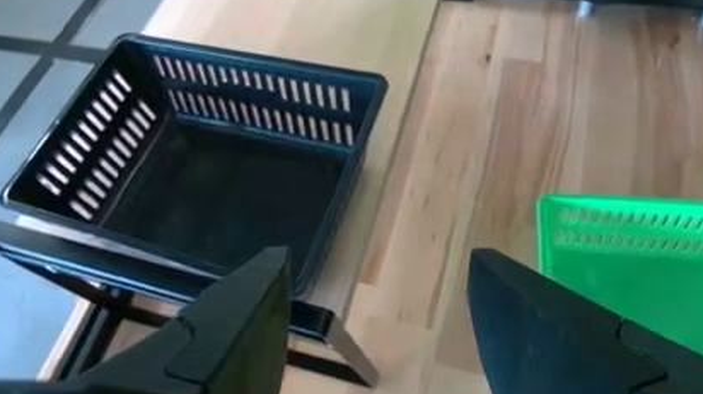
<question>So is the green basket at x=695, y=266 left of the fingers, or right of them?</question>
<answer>right</answer>
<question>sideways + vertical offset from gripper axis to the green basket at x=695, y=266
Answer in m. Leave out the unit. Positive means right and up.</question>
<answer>0.235, -0.131</answer>
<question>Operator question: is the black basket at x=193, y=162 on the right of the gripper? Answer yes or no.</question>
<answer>No</answer>
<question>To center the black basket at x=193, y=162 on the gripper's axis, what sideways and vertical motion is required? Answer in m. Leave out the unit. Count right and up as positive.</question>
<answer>-0.093, -0.042</answer>
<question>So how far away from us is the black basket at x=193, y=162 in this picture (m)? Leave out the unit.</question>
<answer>0.310</answer>
